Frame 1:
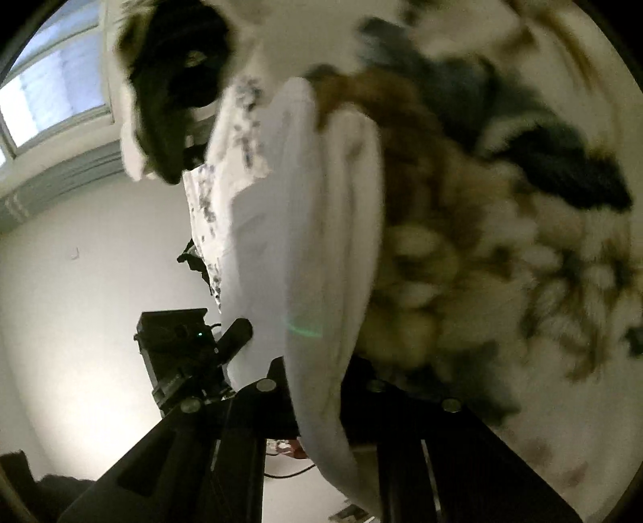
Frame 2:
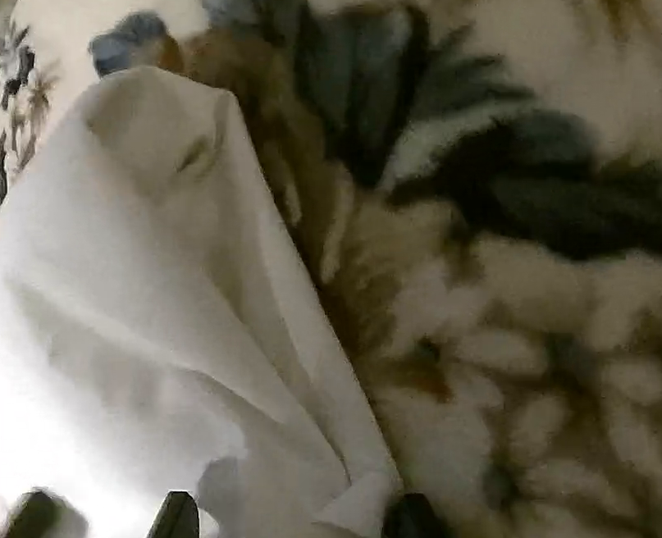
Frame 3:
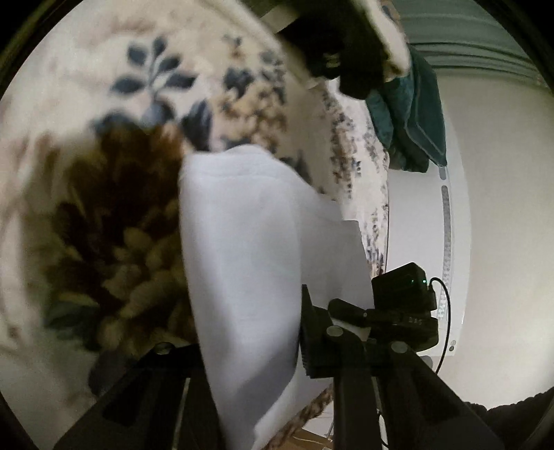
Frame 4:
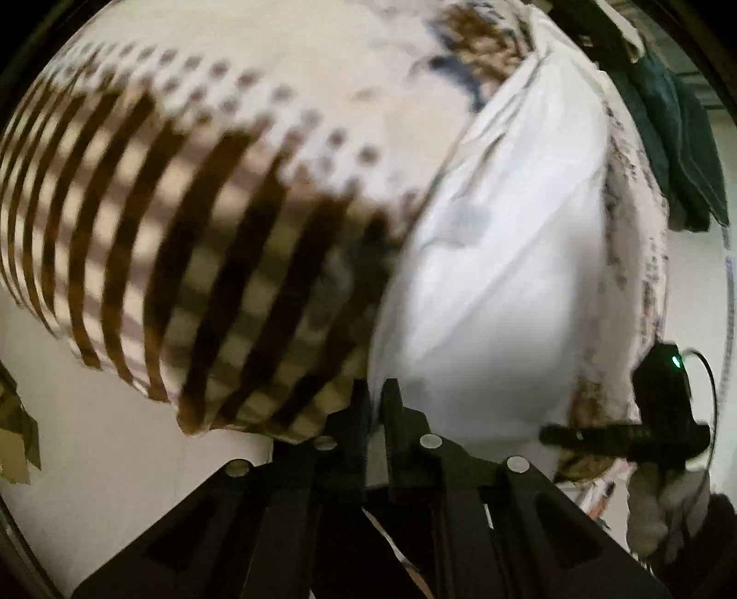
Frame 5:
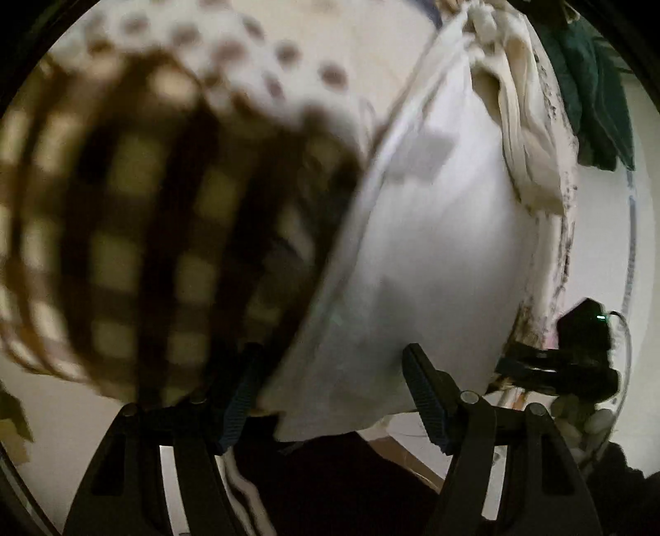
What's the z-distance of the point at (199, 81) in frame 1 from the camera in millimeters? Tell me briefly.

About 154 millimetres from the camera.

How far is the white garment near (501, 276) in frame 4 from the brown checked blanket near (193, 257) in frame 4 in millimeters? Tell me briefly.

Roughly 163 millimetres.

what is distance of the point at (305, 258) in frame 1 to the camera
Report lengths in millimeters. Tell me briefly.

Approximately 73 millimetres.

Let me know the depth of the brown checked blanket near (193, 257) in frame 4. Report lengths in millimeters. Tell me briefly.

Close to 99 millimetres.

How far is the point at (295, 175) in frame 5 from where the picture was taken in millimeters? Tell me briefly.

Around 90 millimetres.

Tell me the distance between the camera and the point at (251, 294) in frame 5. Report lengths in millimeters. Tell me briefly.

Somewhere near 95 millimetres.

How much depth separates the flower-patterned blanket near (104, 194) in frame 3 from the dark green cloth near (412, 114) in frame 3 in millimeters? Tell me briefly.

514 millimetres.

